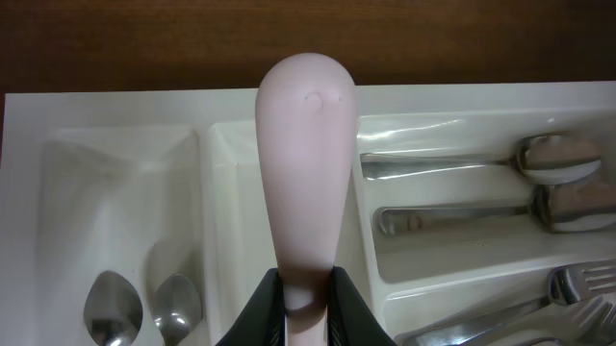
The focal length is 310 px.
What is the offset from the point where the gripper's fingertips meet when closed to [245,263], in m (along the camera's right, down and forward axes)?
(-0.040, 0.024, 0.105)

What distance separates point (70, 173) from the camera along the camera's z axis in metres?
0.171

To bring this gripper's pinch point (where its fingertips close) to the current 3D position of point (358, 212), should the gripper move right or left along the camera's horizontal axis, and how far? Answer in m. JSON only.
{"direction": "right", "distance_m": 0.029}

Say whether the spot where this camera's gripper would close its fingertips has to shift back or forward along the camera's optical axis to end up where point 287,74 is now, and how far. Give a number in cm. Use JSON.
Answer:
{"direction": "back", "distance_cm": 3.0}

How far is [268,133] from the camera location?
6.9 centimetres

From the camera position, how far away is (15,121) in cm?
15.7

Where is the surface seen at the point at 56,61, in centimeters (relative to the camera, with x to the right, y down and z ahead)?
(-17.7, -7.8, 21.6)

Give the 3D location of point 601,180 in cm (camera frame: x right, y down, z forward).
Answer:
(22.5, 0.5, 23.9)

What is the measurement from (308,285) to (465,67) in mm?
263

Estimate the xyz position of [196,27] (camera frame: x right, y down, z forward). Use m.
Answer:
(-0.087, -0.113, 0.240)

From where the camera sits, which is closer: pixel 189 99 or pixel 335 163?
pixel 335 163

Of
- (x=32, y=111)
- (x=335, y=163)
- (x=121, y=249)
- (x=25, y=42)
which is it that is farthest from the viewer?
(x=25, y=42)

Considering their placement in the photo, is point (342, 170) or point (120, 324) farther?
point (120, 324)

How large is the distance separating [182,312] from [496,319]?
0.692 feet

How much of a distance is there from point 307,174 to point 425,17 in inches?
10.77

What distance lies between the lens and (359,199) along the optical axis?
7.09 inches

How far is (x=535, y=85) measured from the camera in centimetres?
21.9

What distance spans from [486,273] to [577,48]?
0.890ft

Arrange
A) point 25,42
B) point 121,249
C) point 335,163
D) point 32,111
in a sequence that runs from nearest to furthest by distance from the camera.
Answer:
point 335,163 < point 32,111 < point 121,249 < point 25,42

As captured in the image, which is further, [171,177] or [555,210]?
[555,210]

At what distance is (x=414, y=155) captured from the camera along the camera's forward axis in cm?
23.7

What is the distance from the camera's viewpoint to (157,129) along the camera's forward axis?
169 millimetres

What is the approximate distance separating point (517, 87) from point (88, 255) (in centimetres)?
29.5

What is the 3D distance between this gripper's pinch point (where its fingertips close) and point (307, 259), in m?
0.016

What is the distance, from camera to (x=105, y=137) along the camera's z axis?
170mm

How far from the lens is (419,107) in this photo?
0.198 m

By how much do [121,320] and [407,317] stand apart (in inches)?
7.00
